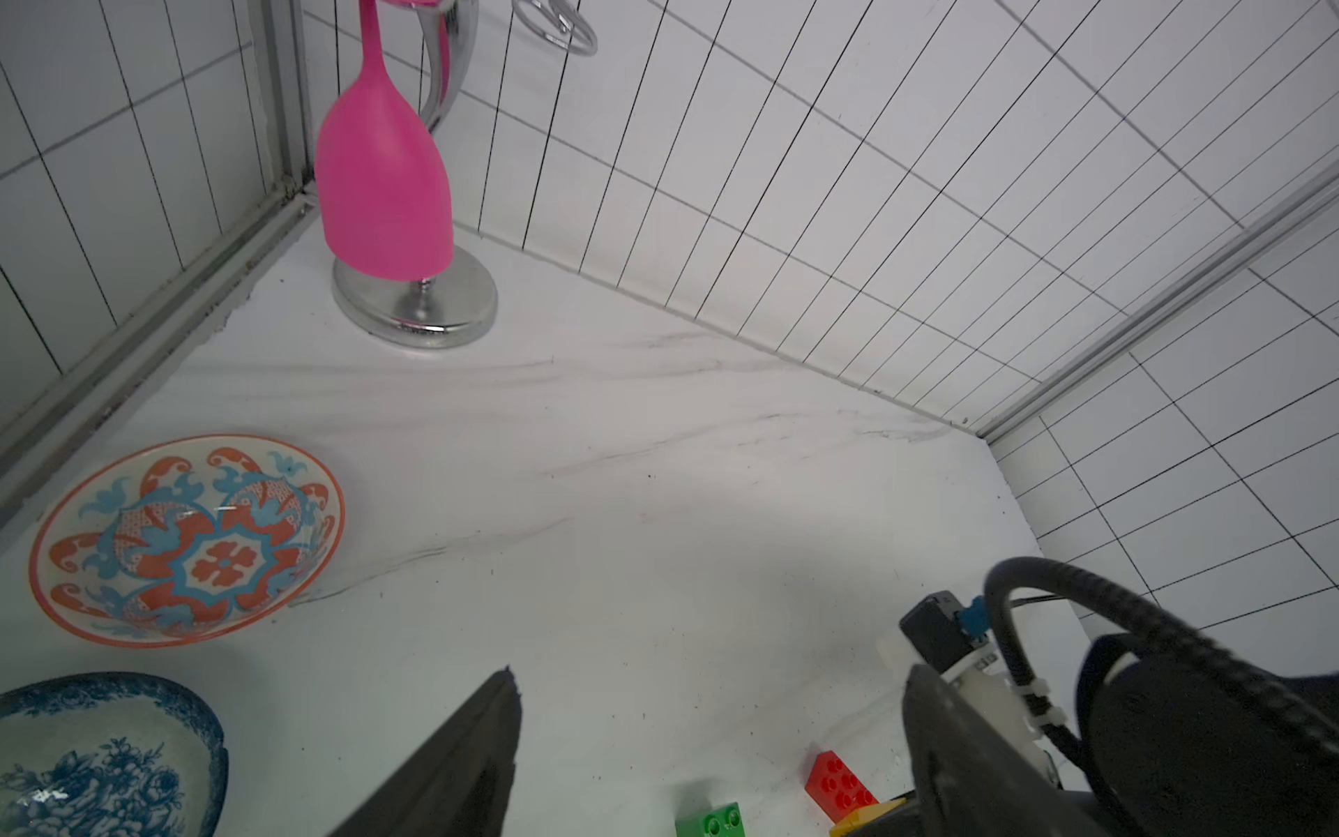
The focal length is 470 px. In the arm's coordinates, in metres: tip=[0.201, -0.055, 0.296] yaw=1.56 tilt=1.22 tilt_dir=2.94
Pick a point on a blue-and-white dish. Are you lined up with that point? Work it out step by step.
Blue-and-white dish: pixel (141, 751)
Spot straight below the gripper: (471, 794)
Error right in the picture ≈ -0.160 m
Error up in the picture ≈ 0.011 m
Picture right, in the arm's axes = (cos(yaw), sin(yaw)) = (cos(1.56), sin(1.56)) = (0.011, 1.000)
Picture up, in the arm's axes = (-sin(yaw), cos(yaw)) = (-1.000, 0.011)
Move = error right × picture right + error up × picture up = -0.160 × (0.011, 1.000) + 0.011 × (-1.000, 0.011) = (-0.013, -0.160) m
New position = tip + move = (0.201, -0.055) + (-0.013, -0.160) = (0.188, -0.215) m
Length of the move = √((-0.013)² + (-0.160)²) = 0.161 m
Lined up (within 0.02 m)? 0.161 ≥ 0.02, so no
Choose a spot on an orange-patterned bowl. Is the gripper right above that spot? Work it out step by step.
Orange-patterned bowl: pixel (197, 533)
Spot straight below the gripper: (471, 794)
Error right in the picture ≈ -0.197 m
Error up in the picture ≈ 0.117 m
Picture right, in the arm's axes = (cos(yaw), sin(yaw)) = (cos(1.56), sin(1.56)) = (0.011, 1.000)
Picture up, in the arm's axes = (-sin(yaw), cos(yaw)) = (-1.000, 0.011)
Move = error right × picture right + error up × picture up = -0.197 × (0.011, 1.000) + 0.117 × (-1.000, 0.011) = (-0.119, -0.196) m
New position = tip + move = (0.201, -0.055) + (-0.119, -0.196) = (0.082, -0.251) m
Length of the move = √((-0.119)² + (-0.196)²) = 0.229 m
Lined up (within 0.02 m)? 0.229 ≥ 0.02, so no
